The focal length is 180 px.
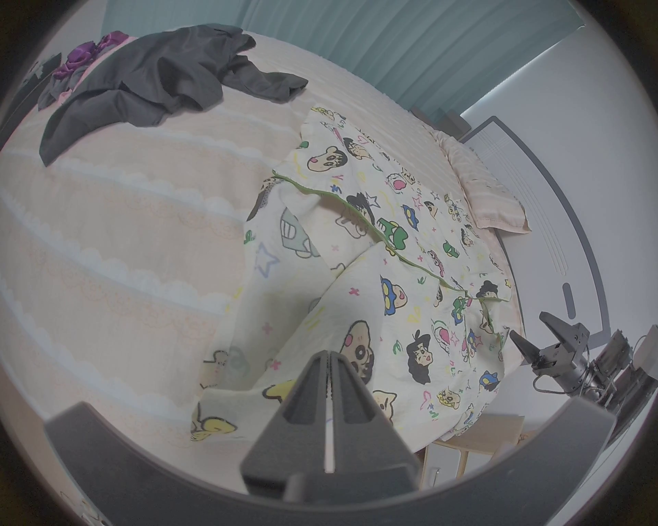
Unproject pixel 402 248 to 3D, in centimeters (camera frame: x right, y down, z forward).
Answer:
(9.6, -1.9, 21.9)

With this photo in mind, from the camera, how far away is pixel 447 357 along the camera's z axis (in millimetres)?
192

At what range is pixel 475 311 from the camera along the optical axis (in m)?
0.276

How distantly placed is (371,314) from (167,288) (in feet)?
0.495

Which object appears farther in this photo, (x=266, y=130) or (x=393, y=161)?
(x=393, y=161)

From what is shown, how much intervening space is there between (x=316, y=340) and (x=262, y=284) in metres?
0.057

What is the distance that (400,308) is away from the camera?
18.6cm

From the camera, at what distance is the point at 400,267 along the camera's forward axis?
0.667ft

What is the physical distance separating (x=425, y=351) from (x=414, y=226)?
0.615 feet

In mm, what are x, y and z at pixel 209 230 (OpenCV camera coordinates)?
(-94, -26, 123)

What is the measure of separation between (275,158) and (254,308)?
161 millimetres

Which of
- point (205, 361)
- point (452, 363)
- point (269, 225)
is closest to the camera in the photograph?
point (205, 361)

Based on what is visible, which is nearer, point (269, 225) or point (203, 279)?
point (203, 279)

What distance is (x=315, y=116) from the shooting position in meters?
0.228

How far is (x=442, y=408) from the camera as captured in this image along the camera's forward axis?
0.510 ft

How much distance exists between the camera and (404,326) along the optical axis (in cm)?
18.2

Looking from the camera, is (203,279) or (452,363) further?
(452,363)

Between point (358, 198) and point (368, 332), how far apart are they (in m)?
0.128

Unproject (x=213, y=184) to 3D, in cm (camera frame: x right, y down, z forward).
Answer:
(-10.4, -7.1, 13.6)

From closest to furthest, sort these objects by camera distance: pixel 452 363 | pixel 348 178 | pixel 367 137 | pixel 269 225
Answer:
pixel 269 225 → pixel 348 178 → pixel 452 363 → pixel 367 137

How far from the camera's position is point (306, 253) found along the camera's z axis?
14.9cm

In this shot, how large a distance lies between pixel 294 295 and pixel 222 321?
0.184 feet

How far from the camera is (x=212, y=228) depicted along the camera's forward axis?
4.92 inches
